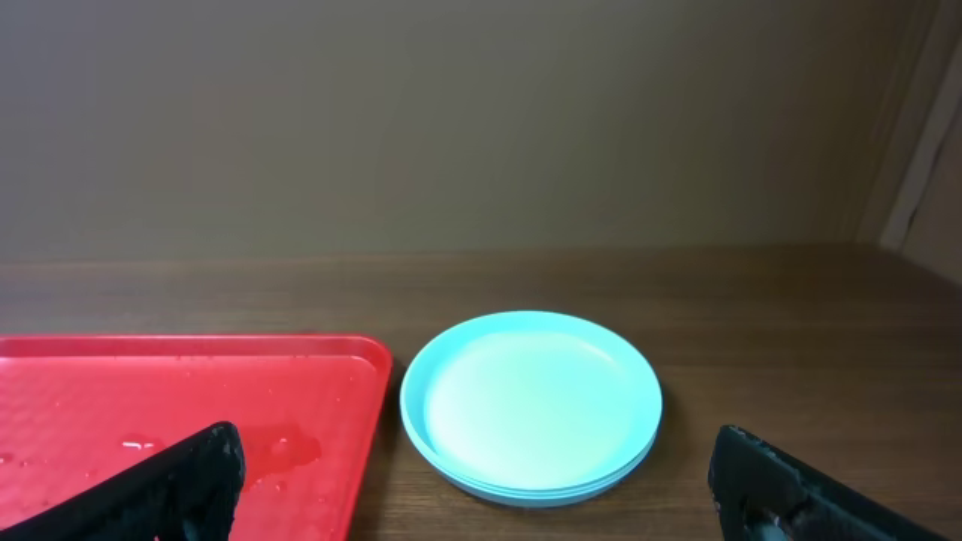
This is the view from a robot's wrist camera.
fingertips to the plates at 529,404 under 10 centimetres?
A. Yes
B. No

B

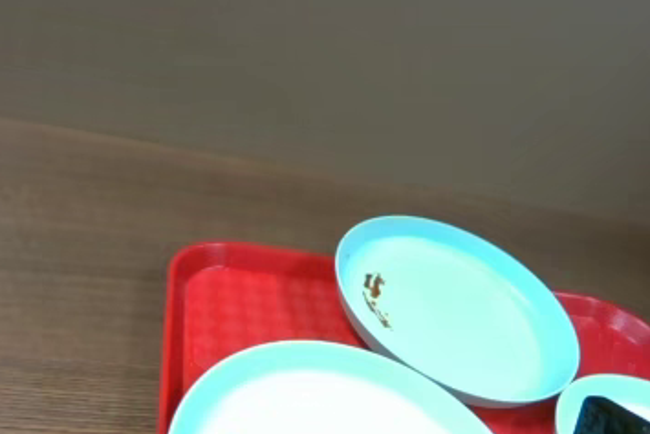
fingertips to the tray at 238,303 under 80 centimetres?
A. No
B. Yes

B

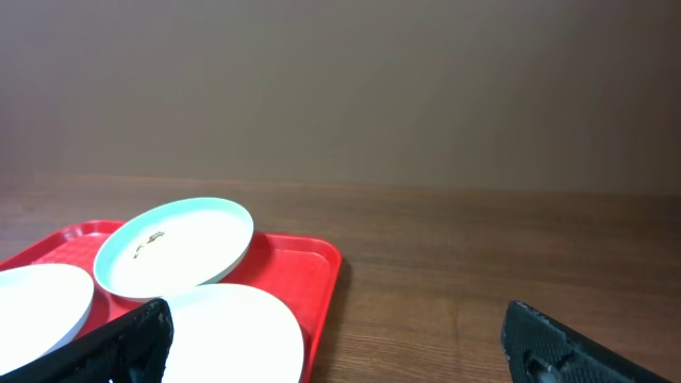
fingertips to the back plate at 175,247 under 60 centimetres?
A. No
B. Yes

B

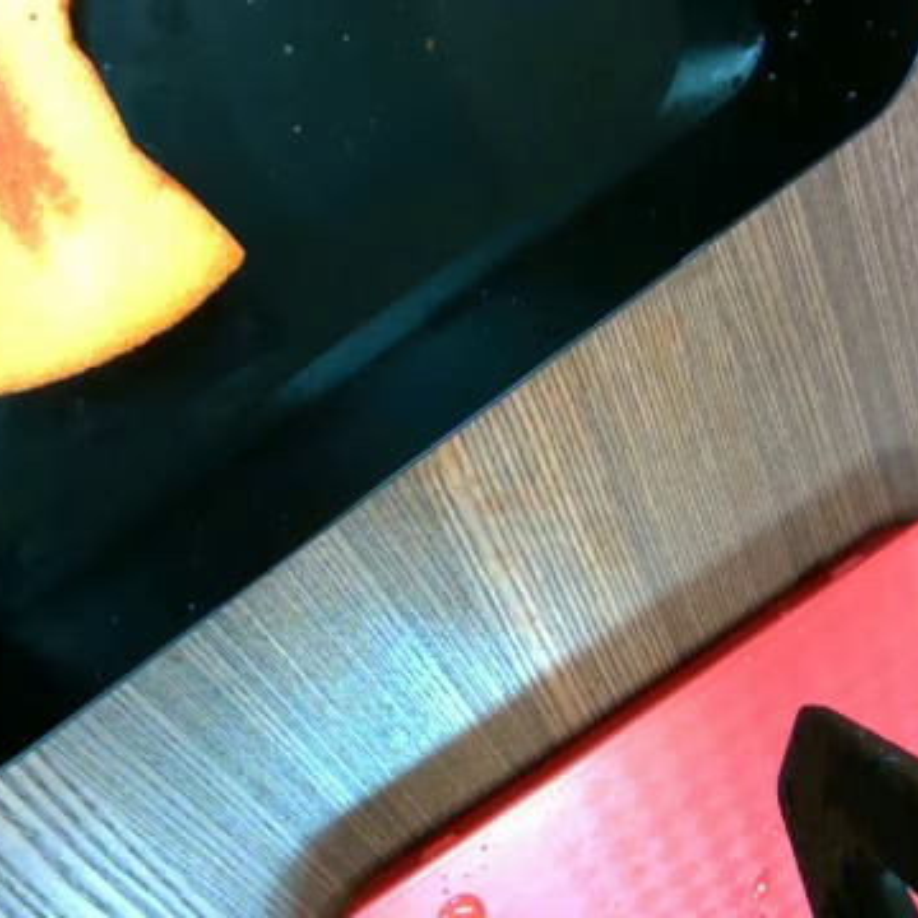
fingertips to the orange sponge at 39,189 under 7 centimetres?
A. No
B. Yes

A

